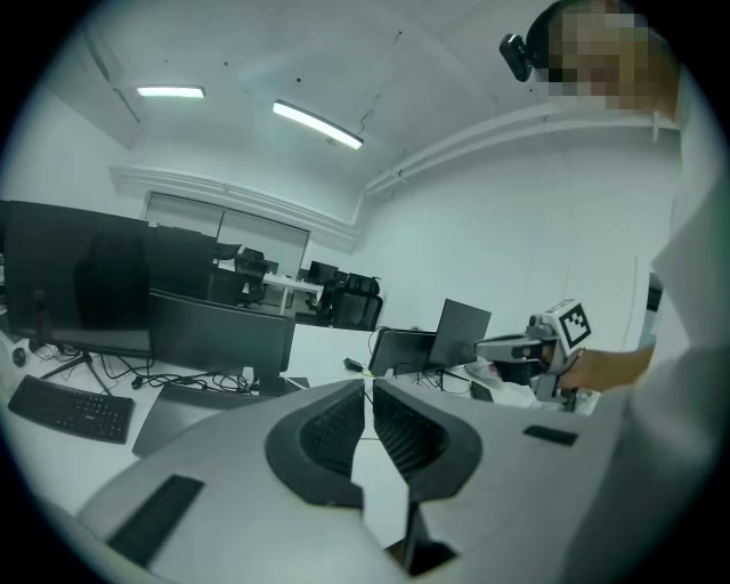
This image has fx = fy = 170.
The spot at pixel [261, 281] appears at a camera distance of 250 centimeters.
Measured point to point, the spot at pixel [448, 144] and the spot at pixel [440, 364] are 213 centimeters apart.
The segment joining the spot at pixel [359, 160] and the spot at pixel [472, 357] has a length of 360 centimeters.
